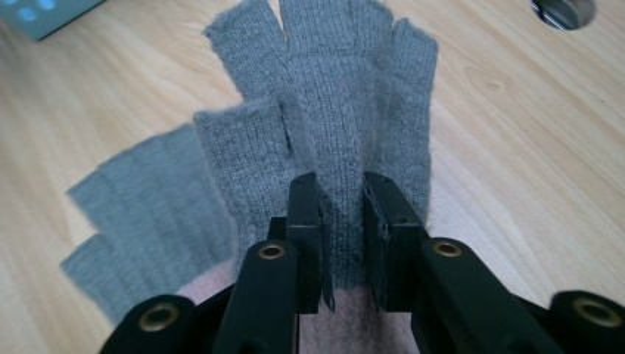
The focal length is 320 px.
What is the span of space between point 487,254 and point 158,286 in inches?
8.11

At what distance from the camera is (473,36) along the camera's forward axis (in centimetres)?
24.8

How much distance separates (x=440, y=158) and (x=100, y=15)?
28.8cm

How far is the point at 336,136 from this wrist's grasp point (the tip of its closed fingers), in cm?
2.1

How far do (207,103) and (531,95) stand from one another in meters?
0.238

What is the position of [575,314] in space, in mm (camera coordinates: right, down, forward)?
(44, 23, 54)

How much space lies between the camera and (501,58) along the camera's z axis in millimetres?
242

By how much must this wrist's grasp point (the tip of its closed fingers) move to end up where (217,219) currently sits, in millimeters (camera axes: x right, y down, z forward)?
(-69, 20, 93)

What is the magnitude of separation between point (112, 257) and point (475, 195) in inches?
9.33

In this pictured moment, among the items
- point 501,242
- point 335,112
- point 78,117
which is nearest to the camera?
point 335,112

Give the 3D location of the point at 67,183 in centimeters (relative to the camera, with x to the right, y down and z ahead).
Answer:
(-16.9, 0.5, 21.9)

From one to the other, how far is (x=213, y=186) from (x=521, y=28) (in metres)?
0.263

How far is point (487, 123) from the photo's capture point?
0.745 ft

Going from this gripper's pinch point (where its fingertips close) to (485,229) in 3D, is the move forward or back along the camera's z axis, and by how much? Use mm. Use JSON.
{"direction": "forward", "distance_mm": 95}

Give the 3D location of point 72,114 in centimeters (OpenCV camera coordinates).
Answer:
(-17.6, -4.6, 23.4)

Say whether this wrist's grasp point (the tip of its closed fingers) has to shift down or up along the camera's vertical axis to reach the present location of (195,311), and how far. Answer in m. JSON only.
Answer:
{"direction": "down", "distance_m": 0.018}

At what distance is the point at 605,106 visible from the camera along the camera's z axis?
0.754 feet

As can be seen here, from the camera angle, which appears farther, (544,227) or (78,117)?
(78,117)

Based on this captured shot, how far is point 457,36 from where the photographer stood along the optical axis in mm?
248

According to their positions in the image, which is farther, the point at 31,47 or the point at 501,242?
the point at 31,47

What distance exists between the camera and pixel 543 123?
227 millimetres

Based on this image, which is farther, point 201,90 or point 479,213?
point 201,90

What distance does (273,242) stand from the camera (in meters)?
0.072

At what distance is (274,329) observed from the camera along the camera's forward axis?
0.050 meters

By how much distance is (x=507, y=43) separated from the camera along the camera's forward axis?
245 millimetres

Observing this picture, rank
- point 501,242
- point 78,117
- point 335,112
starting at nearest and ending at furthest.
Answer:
point 335,112 < point 501,242 < point 78,117

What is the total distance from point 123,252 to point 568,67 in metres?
0.339
